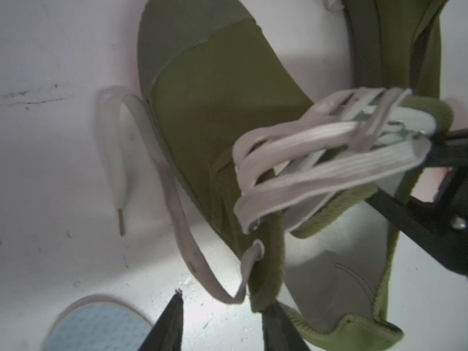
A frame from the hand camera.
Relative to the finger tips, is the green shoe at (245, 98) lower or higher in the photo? higher
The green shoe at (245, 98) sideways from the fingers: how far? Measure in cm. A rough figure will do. right by 2 cm
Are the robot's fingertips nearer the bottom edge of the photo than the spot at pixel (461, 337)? no
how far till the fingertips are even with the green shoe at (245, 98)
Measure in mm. 65 mm
